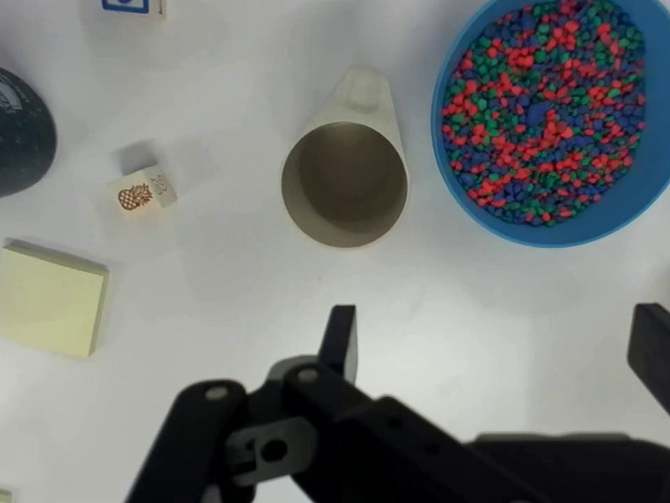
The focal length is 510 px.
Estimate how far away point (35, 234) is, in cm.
40.2
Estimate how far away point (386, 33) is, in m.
0.369
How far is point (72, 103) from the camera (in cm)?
37.3
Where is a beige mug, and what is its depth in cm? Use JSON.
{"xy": [345, 177], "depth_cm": 39.8}
